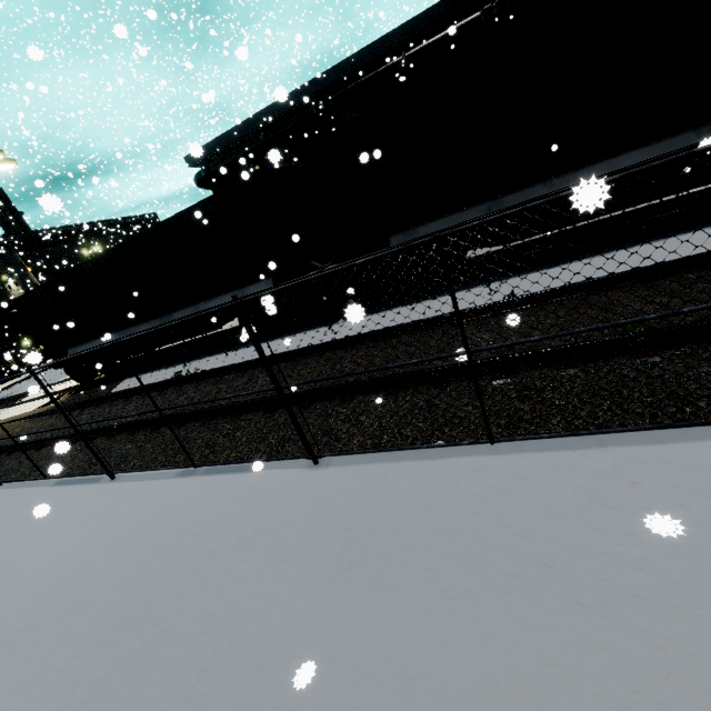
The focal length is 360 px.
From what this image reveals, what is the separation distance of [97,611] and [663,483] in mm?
5359

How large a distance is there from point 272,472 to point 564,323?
4.51 meters

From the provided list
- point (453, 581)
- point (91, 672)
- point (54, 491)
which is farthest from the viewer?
point (54, 491)

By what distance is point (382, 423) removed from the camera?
14.8ft

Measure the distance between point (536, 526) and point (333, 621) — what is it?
5.99ft

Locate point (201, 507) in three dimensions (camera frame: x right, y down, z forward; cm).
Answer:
(-189, 187, 438)

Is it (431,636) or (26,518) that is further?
(26,518)

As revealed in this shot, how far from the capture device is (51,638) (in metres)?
3.47

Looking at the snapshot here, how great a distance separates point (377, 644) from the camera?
2.64m

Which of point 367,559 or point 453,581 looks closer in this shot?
point 453,581

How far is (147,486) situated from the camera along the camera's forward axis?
543cm

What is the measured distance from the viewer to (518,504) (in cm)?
306

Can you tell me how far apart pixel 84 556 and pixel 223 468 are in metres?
1.82

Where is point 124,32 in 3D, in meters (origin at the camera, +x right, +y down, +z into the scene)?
(-2.85, -3.99, 4.39)

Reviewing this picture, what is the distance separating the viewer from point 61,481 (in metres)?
6.86

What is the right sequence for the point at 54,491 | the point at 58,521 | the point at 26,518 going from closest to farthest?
the point at 58,521 < the point at 26,518 < the point at 54,491

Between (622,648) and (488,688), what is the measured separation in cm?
85

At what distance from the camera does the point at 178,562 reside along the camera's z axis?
3.80 meters

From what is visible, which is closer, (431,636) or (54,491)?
(431,636)

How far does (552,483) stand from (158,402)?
8793 millimetres

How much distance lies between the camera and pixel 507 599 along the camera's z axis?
2.61 m

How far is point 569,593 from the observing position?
250 centimetres

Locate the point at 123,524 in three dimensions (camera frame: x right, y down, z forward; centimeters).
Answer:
(-305, 223, 468)
